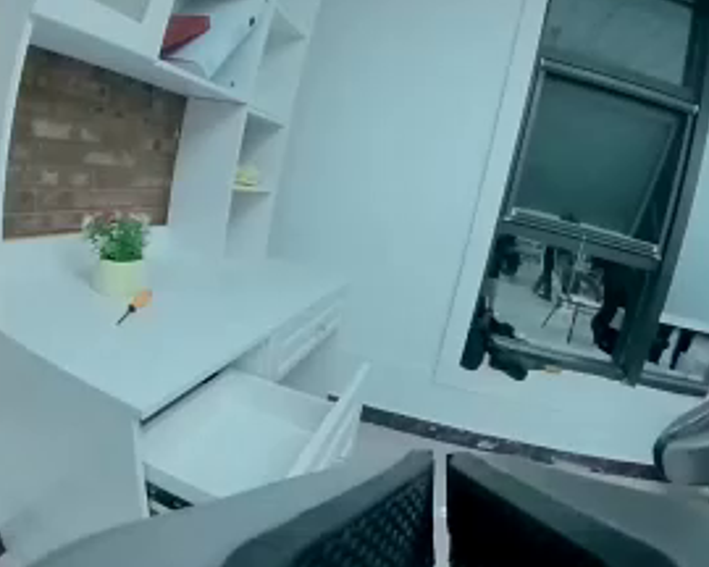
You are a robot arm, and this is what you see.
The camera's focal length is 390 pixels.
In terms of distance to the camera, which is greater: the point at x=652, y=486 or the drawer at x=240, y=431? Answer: The point at x=652, y=486
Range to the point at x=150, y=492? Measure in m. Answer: Around 0.590 metres
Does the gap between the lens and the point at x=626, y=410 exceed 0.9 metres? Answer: Yes
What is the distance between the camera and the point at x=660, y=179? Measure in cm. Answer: Around 161.4 centimetres
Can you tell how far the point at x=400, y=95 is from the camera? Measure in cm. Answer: Around 155.1 centimetres
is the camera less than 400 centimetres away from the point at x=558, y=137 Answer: Yes
